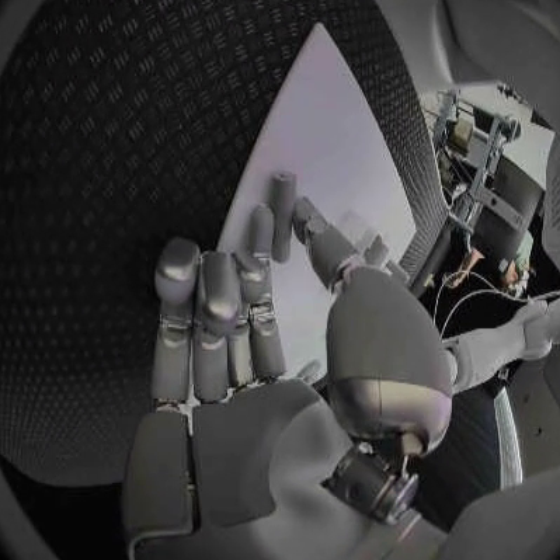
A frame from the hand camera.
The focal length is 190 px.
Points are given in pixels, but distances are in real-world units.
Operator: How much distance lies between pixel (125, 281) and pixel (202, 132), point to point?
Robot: ~3.3in
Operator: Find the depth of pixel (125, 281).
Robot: ~3.6in
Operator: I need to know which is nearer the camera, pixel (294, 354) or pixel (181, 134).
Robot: pixel (181, 134)
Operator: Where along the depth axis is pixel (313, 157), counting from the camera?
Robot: ~4.6in
